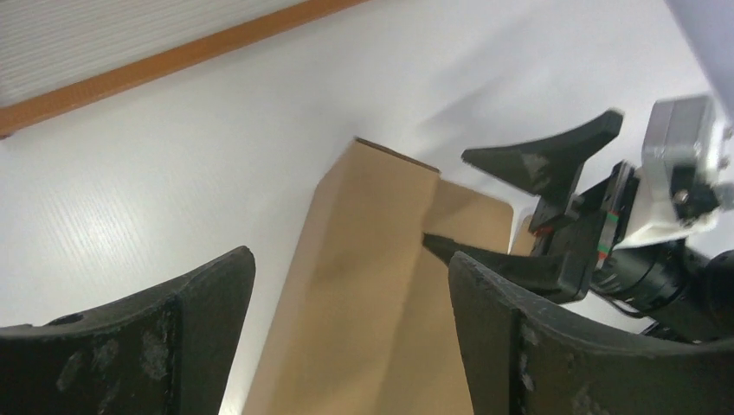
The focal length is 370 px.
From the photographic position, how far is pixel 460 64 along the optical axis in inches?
17.99

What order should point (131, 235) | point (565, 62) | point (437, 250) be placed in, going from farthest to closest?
point (565, 62) > point (131, 235) > point (437, 250)

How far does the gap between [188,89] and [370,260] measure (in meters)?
0.29

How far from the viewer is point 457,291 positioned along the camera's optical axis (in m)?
0.13

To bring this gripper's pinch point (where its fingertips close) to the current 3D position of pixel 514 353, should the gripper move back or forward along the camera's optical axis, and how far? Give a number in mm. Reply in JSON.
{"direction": "back", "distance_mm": 66}

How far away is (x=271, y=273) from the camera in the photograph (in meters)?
0.39

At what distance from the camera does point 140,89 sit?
1.246ft

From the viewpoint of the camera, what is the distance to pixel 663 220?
19.0 cm

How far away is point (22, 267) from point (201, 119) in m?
0.21

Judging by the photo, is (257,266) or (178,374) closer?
(178,374)

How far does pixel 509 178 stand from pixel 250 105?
0.897 feet

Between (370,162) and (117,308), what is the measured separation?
6.66 inches

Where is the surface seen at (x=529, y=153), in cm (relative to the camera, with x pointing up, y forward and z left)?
(4.4, 28.8, -12.6)

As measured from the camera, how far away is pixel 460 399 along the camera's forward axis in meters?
0.41

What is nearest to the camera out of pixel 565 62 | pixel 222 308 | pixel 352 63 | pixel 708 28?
pixel 222 308

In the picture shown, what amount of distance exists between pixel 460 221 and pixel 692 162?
271 millimetres

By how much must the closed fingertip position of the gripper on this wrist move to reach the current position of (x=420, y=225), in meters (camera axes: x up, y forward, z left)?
(0.008, 0.087, -0.040)

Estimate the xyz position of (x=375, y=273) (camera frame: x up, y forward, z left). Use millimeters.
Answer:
(-39, 227, -6)

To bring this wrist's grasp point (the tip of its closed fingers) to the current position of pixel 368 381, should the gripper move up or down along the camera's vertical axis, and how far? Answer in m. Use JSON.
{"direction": "down", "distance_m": 0.084}

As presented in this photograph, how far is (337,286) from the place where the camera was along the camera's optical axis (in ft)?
0.72

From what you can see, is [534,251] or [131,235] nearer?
[534,251]

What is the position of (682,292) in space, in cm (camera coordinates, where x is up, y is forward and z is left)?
(-5.2, 23.1, -19.8)

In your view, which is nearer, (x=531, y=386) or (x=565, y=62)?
(x=531, y=386)

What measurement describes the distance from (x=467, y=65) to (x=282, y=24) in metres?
0.23

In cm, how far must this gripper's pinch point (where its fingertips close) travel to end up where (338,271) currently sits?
7.6

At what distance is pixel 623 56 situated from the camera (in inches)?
20.08

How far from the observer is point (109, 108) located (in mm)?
372
